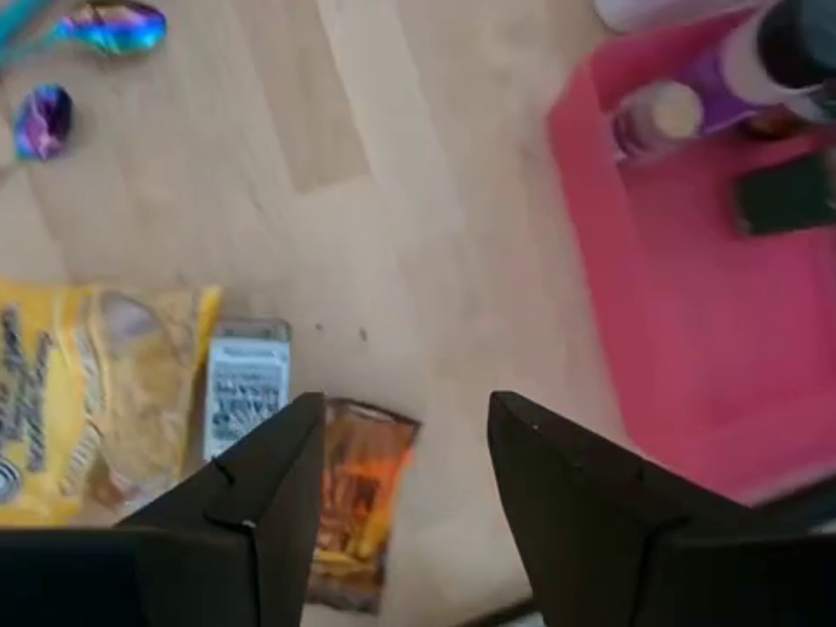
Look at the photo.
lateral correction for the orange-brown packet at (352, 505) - Left
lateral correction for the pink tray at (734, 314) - Right
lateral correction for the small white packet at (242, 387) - Left
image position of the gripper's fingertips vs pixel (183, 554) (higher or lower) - Higher
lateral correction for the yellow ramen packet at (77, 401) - Left
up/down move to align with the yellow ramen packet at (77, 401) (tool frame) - Down by 7.8 centimeters
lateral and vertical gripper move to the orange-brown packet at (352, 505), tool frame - Left by 1.0 centimeters and down by 15.7 centimeters
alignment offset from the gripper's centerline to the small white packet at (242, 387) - Left by 6.7 centimeters and down by 8.1 centimeters
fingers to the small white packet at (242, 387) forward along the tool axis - 16.5 centimeters
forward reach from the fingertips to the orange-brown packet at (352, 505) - 16.6 centimeters
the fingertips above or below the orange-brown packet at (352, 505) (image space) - Above
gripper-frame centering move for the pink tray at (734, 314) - Right by 24.2 centimeters and down by 7.2 centimeters
